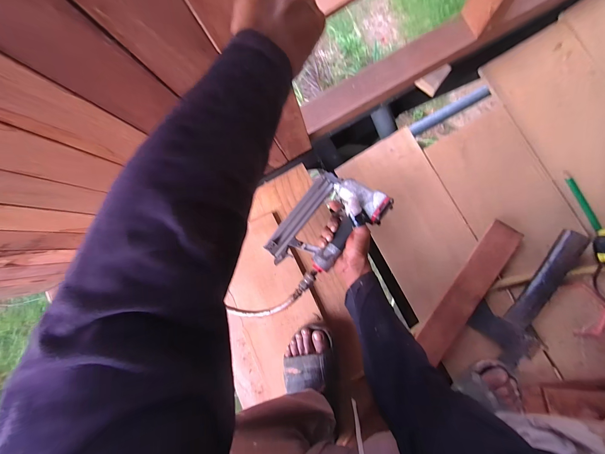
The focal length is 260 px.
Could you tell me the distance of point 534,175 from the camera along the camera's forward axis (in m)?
0.583

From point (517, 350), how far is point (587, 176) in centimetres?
41.6

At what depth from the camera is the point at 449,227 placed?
0.590 metres

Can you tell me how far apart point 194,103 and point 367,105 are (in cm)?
51.3

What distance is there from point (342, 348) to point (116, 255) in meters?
0.596

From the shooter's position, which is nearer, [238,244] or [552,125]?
[238,244]

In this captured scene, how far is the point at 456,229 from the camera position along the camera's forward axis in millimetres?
584

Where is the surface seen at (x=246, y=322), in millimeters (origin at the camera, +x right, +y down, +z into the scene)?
(-136, 231, 639)

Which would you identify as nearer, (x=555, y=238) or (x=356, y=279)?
(x=356, y=279)

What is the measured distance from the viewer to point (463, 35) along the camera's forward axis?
539 millimetres

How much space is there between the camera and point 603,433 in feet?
0.768

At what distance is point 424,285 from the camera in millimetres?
587

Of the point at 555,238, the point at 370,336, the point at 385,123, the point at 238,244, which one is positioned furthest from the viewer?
the point at 385,123

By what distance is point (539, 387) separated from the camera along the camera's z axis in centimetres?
53.7

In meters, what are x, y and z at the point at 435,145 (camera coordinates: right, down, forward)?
(0.300, -0.184, 0.596)

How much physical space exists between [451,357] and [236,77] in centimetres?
66.9

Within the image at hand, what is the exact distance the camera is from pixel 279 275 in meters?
0.626

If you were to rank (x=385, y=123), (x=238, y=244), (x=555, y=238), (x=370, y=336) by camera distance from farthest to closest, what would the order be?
(x=385, y=123) > (x=555, y=238) > (x=370, y=336) > (x=238, y=244)

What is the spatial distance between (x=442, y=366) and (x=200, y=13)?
2.426 feet

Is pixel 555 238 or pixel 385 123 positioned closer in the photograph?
pixel 555 238

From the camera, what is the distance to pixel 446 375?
589 millimetres

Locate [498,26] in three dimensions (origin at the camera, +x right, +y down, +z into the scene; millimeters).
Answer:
(395, -404, 532)

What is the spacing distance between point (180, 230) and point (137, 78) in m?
0.205
